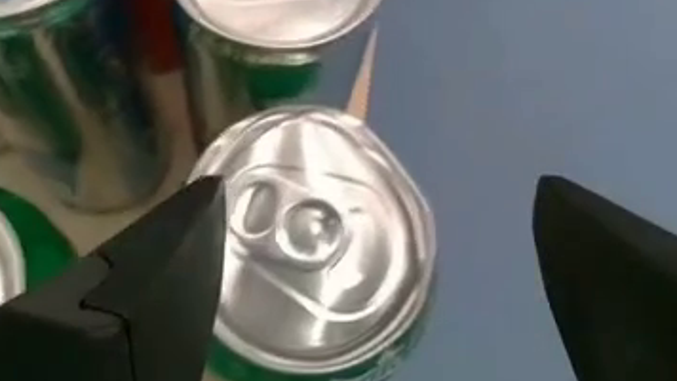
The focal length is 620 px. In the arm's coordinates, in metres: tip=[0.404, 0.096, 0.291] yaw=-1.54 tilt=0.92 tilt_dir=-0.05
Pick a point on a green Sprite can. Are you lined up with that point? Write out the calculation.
Green Sprite can: at (331, 223)
Going straight down, the gripper lands at: (386, 206)
Offset right in the image ~ -0.010 m
Offset up in the image ~ -0.003 m
Image right, in the arm's axes = (cos(yaw), sin(yaw)) = (cos(-1.54), sin(-1.54)) = (0.031, -1.000)
Image up, in the arm's axes = (-sin(yaw), cos(yaw)) = (1.000, 0.031)
Move = offset right * image right + offset up * image up = -0.010 * (0.031, -1.000) + (-0.003) * (1.000, 0.031) = (-0.003, 0.010) m
Target = tip + move = (0.404, 0.096) + (-0.003, 0.010) = (0.401, 0.106) m
Distance to move = sqrt((-0.003)**2 + 0.010**2) = 0.010 m
Lined up (within 0.02 m)? 0.010 < 0.02, so yes
